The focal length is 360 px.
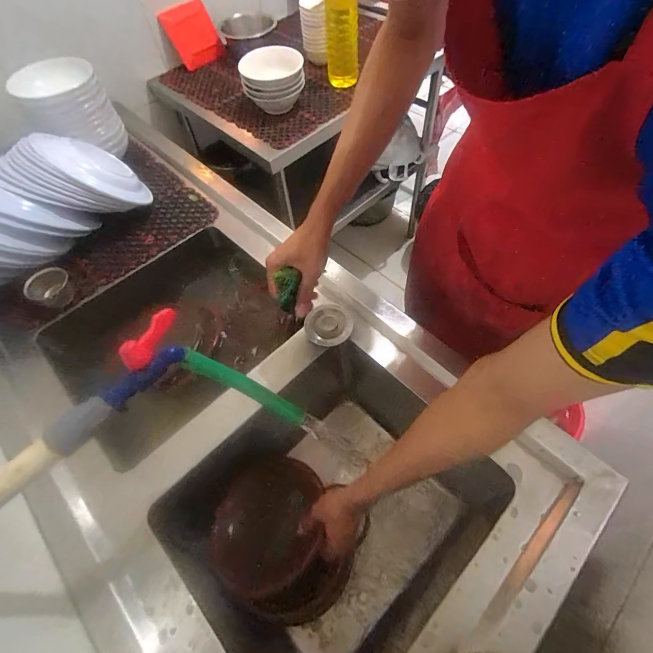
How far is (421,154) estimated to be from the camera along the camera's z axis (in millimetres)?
1490

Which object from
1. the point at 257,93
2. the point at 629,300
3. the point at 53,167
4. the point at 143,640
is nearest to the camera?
the point at 629,300

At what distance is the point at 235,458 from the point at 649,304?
656 millimetres

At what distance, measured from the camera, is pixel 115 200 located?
0.816 m

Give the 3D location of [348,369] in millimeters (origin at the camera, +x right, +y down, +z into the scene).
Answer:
(57, 105, 892)

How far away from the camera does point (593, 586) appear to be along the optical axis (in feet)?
1.726

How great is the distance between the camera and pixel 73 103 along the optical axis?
2.691 feet

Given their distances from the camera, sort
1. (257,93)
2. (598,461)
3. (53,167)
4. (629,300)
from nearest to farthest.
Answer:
(629,300), (598,461), (53,167), (257,93)

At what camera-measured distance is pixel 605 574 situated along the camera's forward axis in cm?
52.5

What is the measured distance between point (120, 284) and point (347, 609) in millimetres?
763

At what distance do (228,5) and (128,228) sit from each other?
3.153 feet

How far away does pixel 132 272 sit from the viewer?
30.14 inches

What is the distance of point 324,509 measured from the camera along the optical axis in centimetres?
54.3

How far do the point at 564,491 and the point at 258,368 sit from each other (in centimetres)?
47.9

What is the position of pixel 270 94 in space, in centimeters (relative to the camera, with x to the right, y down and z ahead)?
(-14.4, -60.1, 94.5)

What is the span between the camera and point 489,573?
1.469 feet

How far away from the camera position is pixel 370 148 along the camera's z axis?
49.9cm

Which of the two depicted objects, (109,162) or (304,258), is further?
(109,162)

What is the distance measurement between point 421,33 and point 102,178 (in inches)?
27.59

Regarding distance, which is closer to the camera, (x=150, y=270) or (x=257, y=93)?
(x=150, y=270)

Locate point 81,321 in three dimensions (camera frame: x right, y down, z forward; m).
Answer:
(-0.469, -0.010, 0.718)

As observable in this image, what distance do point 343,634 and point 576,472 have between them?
0.491m

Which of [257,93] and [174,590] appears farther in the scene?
[257,93]
